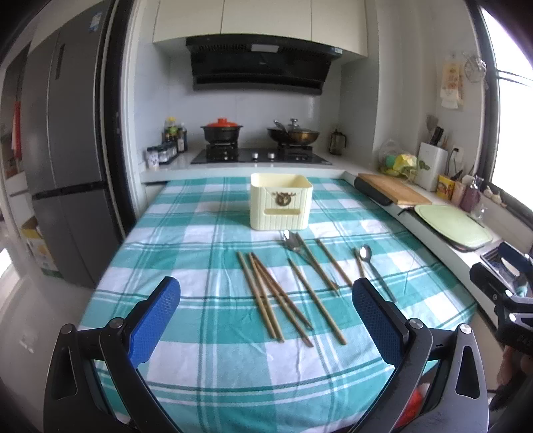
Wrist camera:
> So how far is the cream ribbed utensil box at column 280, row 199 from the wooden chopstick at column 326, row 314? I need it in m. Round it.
~0.30 m.
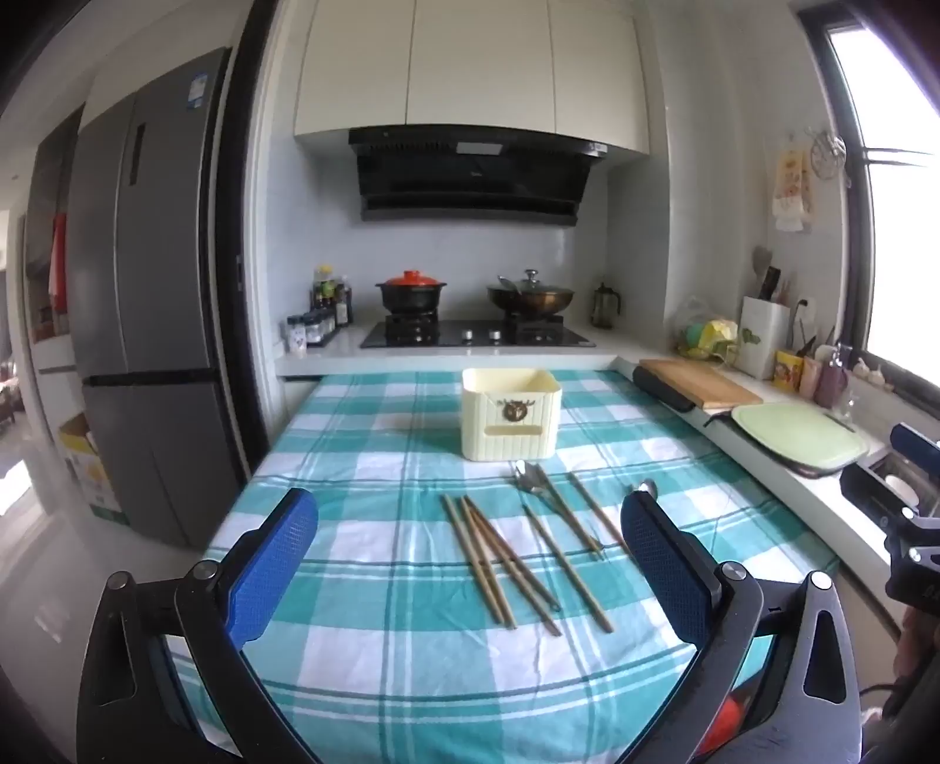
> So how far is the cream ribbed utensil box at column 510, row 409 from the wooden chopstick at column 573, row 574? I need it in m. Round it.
~0.28 m.
